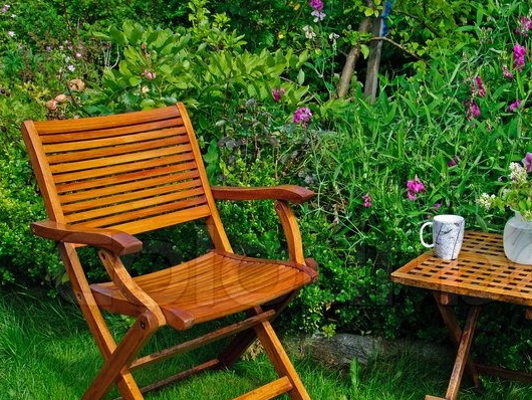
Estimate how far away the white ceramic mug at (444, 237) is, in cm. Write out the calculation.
Opposite edges: (418, 235), (464, 235)
True size ≈ 16.9 cm
Size in the image = 464 − 418 = 46 px
Focal length ≈ 820 px
Distance = focal length × true size / size in the image = 820 × 16.9 / 46 = 301.3 cm
